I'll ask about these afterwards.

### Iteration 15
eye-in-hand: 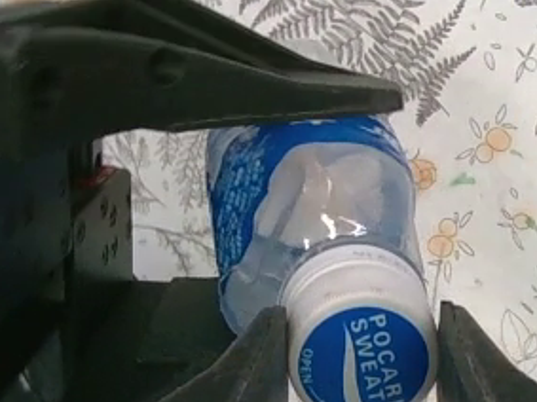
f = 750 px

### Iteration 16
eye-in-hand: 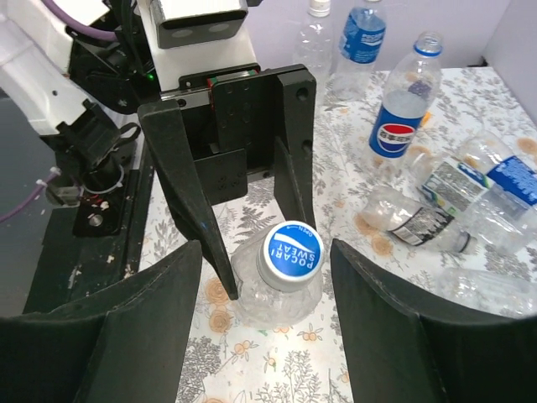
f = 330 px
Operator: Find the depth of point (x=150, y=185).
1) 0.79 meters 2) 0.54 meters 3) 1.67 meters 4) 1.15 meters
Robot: 2
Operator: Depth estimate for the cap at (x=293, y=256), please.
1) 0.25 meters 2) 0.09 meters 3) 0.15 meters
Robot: 3
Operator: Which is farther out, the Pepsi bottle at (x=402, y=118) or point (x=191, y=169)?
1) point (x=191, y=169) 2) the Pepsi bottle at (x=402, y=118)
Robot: 2
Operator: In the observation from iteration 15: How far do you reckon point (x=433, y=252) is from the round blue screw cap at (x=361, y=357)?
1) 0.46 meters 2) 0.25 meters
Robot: 2
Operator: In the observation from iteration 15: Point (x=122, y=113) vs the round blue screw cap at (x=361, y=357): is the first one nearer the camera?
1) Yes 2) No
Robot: 2
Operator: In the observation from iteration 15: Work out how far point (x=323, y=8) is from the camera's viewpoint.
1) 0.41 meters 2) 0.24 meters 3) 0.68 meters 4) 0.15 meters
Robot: 1
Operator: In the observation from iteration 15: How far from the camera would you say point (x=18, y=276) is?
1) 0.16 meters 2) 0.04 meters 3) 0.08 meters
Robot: 1
